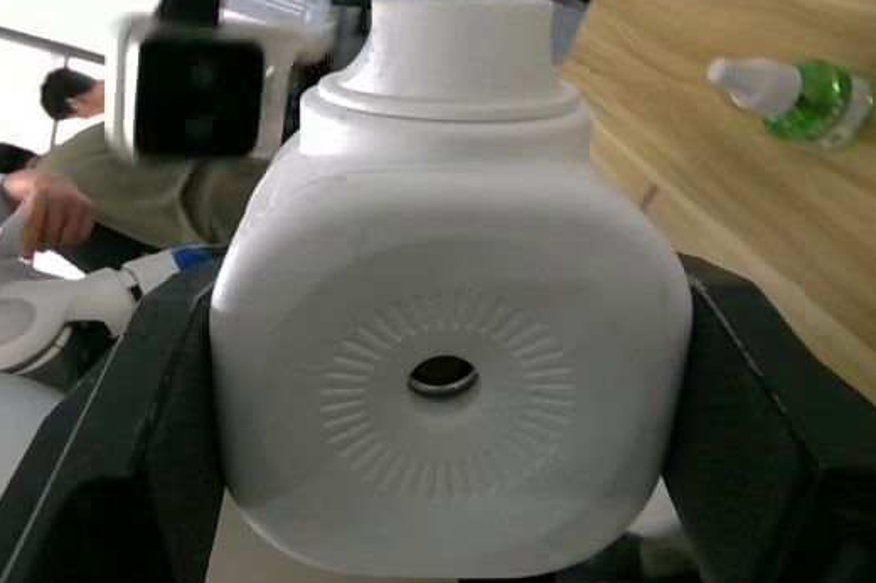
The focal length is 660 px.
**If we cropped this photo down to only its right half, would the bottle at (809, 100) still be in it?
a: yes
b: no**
a

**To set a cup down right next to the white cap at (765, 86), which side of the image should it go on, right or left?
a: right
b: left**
a

